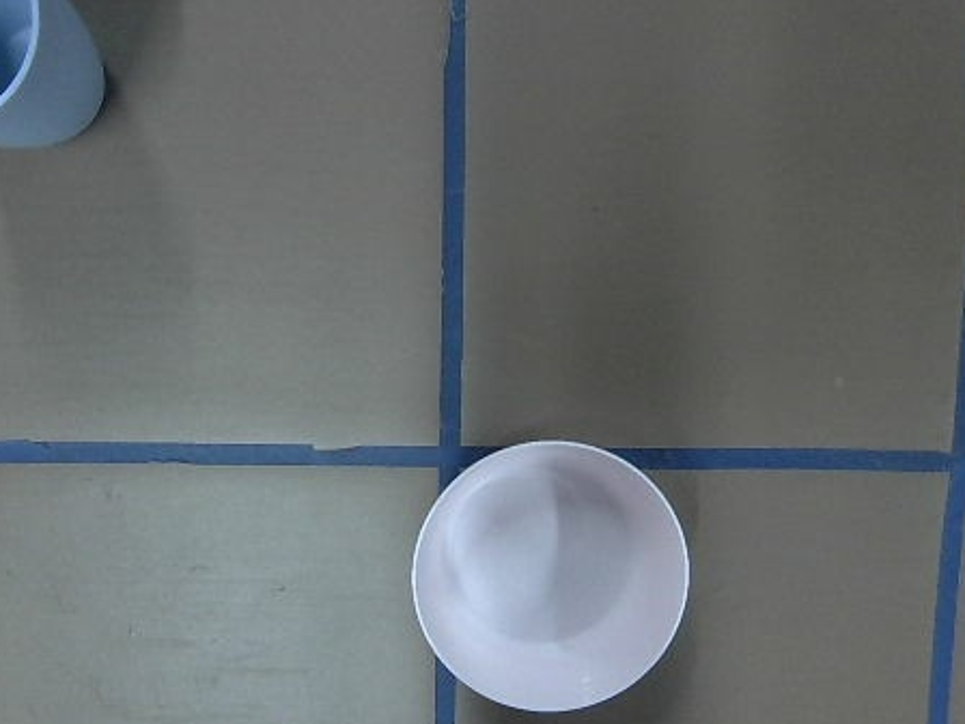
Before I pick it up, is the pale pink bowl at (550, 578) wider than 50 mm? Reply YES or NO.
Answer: YES
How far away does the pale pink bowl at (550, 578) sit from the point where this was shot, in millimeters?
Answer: About 470 mm
